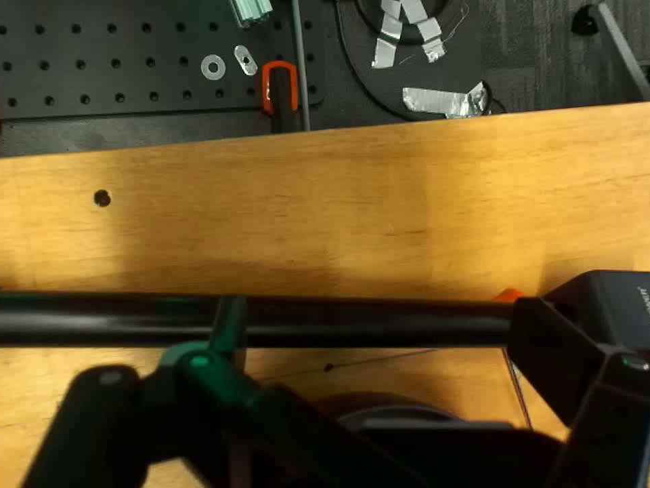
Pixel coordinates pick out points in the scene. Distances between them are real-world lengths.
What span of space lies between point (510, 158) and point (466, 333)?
11.7 centimetres

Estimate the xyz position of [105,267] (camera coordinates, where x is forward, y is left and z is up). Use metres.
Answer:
(0.264, 0.120, -0.013)

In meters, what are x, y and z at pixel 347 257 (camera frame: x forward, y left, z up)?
(0.302, -0.013, -0.008)

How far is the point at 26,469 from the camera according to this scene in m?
0.26

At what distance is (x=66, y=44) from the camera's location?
54.5 cm

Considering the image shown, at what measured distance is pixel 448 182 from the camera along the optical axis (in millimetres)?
314

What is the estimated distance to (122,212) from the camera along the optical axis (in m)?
0.26

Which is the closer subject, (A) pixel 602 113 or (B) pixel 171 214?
(B) pixel 171 214

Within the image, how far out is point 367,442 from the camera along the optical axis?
3.18 inches

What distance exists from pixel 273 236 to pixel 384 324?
8.0cm

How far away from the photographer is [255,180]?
0.28 meters

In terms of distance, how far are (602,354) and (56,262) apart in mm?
249

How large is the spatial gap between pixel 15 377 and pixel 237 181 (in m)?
0.16

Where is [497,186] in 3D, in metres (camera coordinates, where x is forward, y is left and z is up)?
(0.324, -0.108, 0.036)

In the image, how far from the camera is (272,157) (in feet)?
0.93

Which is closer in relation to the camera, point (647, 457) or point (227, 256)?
point (647, 457)

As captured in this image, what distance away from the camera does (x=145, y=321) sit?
234 millimetres

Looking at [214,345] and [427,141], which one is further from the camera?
[427,141]

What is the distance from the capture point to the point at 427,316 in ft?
0.91

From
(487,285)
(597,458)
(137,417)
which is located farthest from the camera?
(487,285)

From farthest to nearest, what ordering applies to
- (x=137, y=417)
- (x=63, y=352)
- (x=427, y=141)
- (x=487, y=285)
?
(x=487, y=285)
(x=427, y=141)
(x=63, y=352)
(x=137, y=417)

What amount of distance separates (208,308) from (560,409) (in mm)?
161

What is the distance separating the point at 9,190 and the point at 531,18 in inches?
53.38
